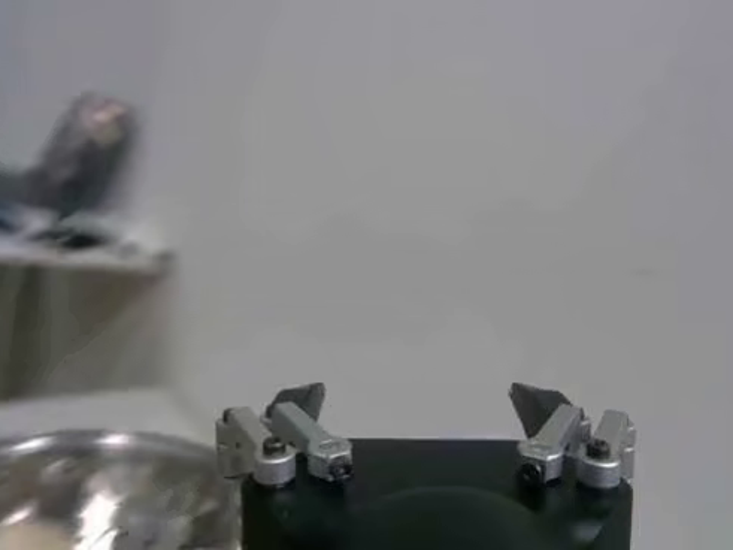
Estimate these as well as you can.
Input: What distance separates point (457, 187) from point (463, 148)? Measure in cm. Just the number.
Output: 4.3
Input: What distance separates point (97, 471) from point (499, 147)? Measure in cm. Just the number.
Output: 46.4
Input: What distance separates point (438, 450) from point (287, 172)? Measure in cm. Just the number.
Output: 71.0
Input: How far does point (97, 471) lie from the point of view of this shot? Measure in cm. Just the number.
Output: 39.2
